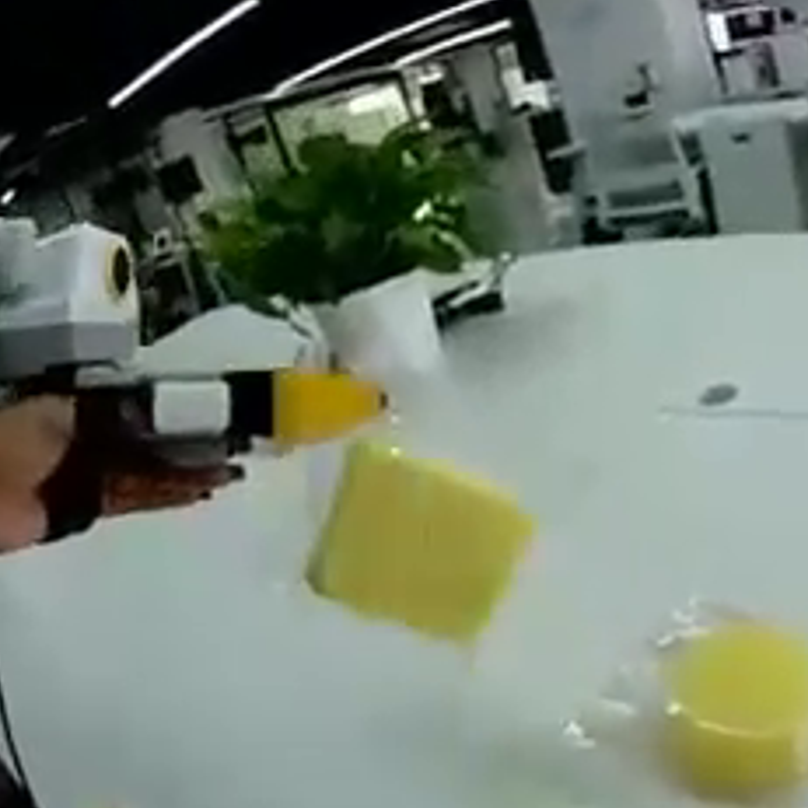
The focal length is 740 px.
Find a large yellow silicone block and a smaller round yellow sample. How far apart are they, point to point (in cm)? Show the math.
Large yellow silicone block: pixel (428, 540), depth ≈ 32.1 cm
Smaller round yellow sample: pixel (746, 687), depth ≈ 31.2 cm
Offset in the image plane ≈ 16.0 cm
Depth offset = 32.1 - 31.2 = 0.9 cm
Total distance = √(offset in the image plane² + depth offset²) = √(16.0² + 0.9²) = 16.0 cm
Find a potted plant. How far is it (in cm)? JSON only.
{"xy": [341, 236], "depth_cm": 74.4}
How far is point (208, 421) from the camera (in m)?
0.29
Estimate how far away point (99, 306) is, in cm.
28.7
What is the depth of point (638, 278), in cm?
103.8
